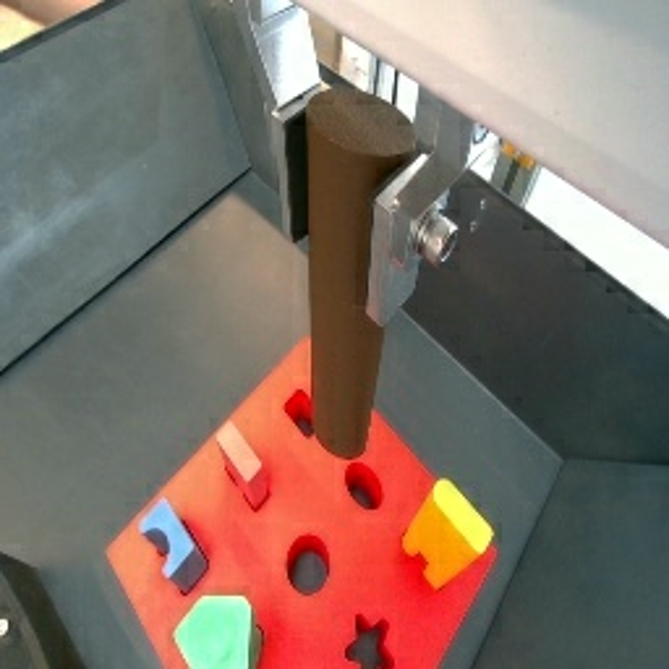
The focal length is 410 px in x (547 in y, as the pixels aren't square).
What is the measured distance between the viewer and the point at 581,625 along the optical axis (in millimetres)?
314

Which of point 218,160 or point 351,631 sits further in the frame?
point 218,160

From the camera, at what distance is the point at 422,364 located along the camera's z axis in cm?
47.0

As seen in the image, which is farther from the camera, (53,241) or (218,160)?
(218,160)

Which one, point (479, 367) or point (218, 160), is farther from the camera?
point (218, 160)

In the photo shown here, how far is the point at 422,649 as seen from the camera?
0.308m

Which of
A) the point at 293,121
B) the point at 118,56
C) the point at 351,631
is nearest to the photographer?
the point at 293,121

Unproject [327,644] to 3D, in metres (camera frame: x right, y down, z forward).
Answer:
(0.001, 0.177, 0.308)

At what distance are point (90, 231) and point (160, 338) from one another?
0.132m

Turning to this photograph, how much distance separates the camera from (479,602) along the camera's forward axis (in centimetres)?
36.8

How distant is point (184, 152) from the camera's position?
0.541 metres

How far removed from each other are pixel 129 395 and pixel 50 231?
0.567 ft

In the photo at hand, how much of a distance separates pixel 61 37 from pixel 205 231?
0.223 meters

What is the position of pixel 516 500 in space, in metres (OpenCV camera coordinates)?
(0.191, 0.126, 0.408)

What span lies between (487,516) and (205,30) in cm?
57.1

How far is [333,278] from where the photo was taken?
0.156 metres

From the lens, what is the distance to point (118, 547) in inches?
13.01

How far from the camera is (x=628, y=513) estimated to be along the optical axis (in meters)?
0.347

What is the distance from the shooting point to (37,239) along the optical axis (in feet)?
1.493

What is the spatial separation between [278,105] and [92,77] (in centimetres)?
47.3

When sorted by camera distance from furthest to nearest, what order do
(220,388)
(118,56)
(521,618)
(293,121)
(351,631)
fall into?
(118,56) → (220,388) → (521,618) → (351,631) → (293,121)

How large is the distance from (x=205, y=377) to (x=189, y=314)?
6.9 centimetres

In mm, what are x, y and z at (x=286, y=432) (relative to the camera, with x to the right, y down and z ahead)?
(-38, 68, 377)
